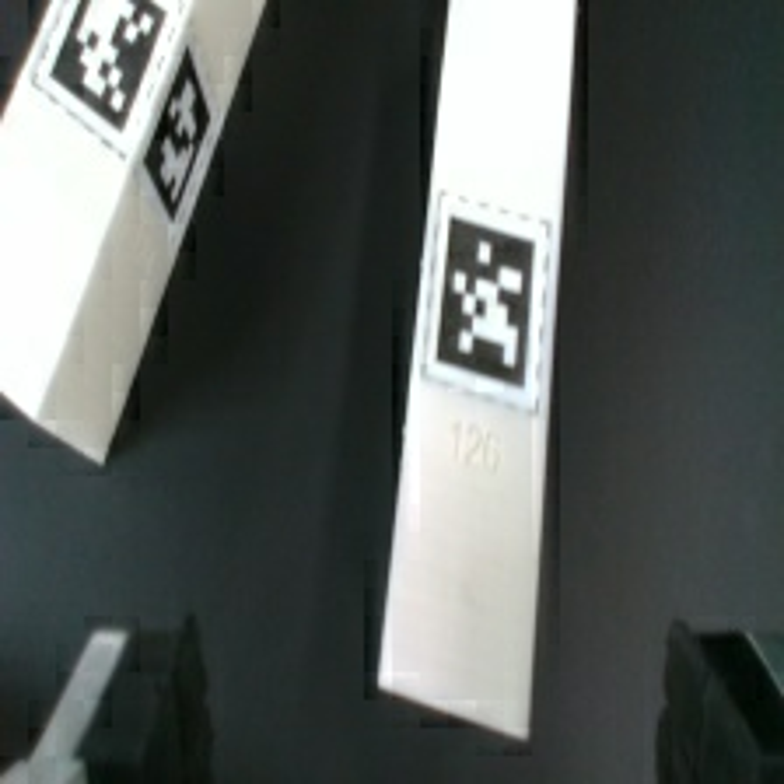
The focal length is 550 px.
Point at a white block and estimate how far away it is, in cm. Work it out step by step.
Location: (463, 579)
Edge pixels: (414, 360), (550, 369)
Size in the image = sqrt((550 - 414)^2 + (369 - 360)^2) = 136 px
Actual size: about 3.0 cm
Depth = focal length * actual size / size in the image = 550 * 3.0 / 136 = 12.1 cm
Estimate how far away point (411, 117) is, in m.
0.16
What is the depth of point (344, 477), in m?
0.15
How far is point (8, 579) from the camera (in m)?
0.14
